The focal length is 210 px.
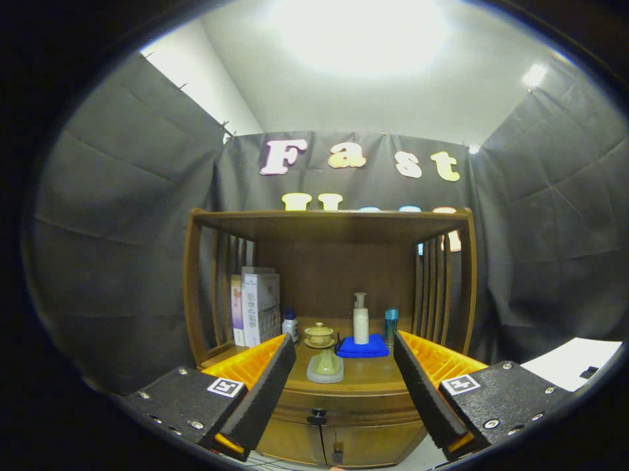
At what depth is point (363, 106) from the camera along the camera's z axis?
7.637ft

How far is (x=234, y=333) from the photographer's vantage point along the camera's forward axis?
50.2 centimetres

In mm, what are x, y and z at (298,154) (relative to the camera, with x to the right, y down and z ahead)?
(-121, -622, 1349)

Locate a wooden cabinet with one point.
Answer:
[337,228]

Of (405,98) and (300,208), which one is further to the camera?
(405,98)

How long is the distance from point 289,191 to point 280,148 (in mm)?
443

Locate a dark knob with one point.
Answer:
(316,415)

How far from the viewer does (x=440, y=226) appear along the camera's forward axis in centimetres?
38.2

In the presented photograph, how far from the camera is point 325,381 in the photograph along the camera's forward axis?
323 mm

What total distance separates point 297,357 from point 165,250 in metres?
0.824

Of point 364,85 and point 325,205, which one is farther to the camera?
point 364,85

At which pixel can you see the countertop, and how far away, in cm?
(369, 376), 34.8 cm

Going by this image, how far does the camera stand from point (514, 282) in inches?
26.03

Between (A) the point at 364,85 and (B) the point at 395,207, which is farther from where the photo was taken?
(A) the point at 364,85

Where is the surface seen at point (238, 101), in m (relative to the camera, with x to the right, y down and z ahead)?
(-1.098, -2.049, 2.192)

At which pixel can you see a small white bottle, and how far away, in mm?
[290, 324], 527 mm

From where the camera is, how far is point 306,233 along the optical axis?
52.7 centimetres

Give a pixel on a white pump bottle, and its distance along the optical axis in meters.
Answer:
(362, 318), 0.543 meters

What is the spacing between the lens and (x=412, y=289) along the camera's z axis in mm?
613

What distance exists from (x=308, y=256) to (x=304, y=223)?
290mm

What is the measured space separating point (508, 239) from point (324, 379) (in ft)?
3.626

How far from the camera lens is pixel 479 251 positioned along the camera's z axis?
96.0 centimetres

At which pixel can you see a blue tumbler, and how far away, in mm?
(390, 324), 515 mm
